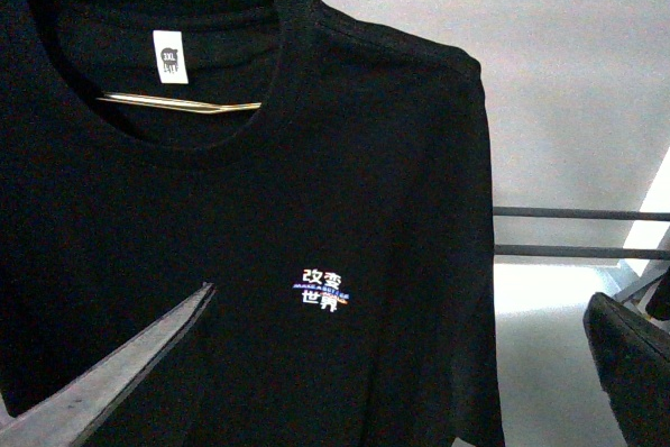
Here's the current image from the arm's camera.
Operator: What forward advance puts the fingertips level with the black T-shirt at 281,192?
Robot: 0.208 metres
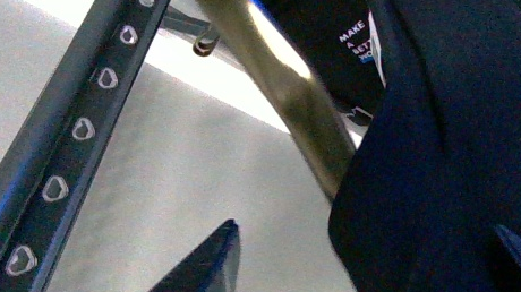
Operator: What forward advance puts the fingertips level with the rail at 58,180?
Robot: 0.222 metres
